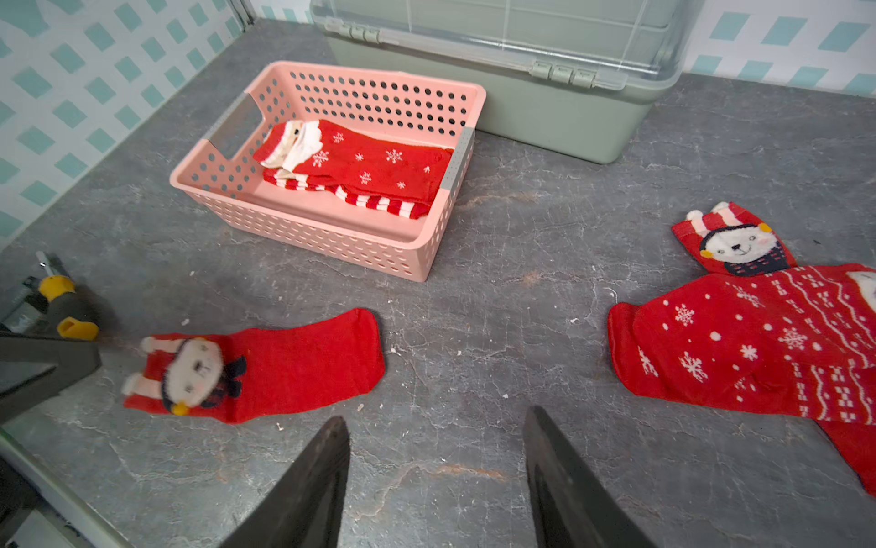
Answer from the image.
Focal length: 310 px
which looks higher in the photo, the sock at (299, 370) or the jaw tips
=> the sock at (299, 370)
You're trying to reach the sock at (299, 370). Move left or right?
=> left
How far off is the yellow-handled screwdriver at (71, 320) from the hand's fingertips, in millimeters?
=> ~442mm
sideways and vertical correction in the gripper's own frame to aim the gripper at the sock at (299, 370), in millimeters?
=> 130mm to the left and 131mm down
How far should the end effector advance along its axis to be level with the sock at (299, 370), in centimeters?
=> ~16.2cm
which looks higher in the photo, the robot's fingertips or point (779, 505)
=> the robot's fingertips
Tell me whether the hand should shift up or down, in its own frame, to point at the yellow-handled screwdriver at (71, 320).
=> down
